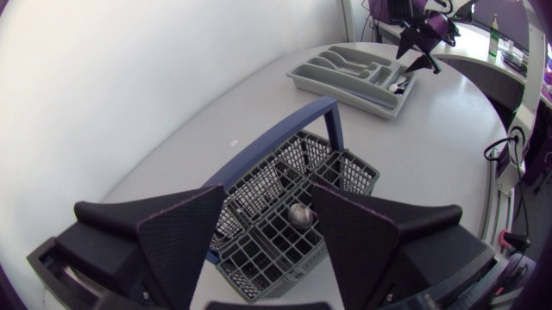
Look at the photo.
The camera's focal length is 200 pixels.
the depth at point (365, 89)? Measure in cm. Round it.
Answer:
~49 centimetres
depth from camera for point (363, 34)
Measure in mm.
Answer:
~1211 millimetres
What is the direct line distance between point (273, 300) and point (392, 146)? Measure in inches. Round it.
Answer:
~15 inches
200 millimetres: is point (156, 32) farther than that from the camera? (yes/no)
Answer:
yes
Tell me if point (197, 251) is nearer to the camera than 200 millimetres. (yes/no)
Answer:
yes
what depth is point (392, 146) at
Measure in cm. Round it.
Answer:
~37 centimetres
